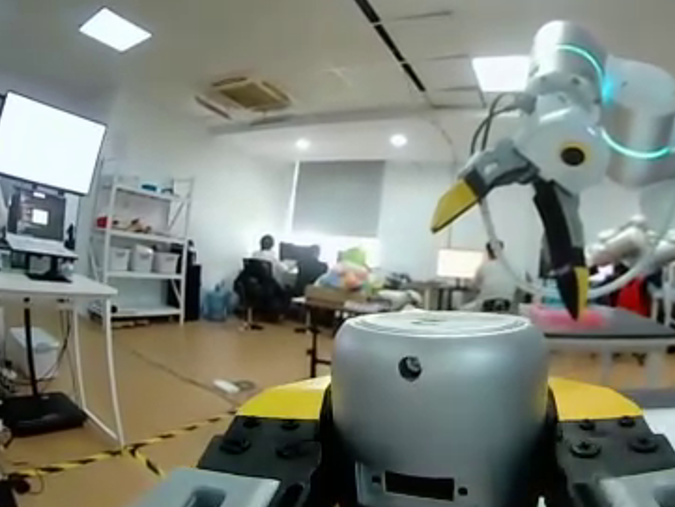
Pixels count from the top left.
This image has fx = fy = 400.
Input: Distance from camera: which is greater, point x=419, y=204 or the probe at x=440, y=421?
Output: Point x=419, y=204
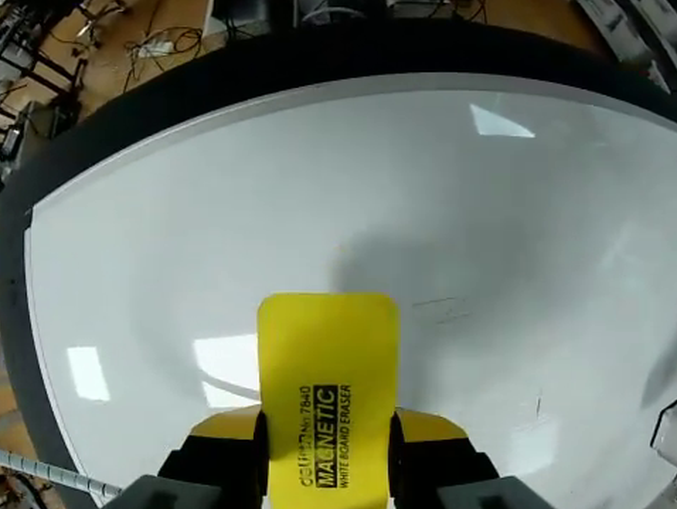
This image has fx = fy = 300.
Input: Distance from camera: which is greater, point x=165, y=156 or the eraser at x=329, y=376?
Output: Point x=165, y=156
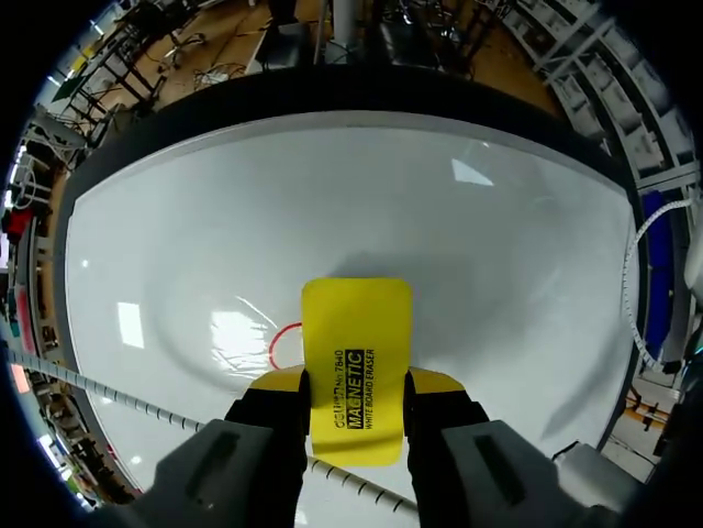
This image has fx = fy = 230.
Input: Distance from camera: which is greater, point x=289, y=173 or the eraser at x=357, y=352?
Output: Point x=289, y=173
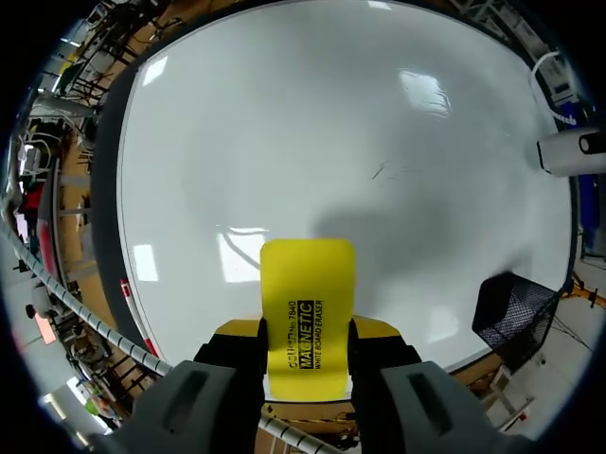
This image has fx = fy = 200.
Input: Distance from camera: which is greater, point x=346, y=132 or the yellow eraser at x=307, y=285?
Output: Point x=346, y=132
